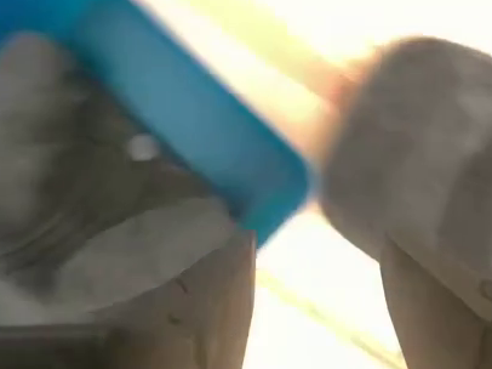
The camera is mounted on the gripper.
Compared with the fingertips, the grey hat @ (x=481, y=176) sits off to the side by 0.113 metres right.
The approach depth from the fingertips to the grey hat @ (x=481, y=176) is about 0.135 metres.
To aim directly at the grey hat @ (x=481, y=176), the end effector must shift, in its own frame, down.
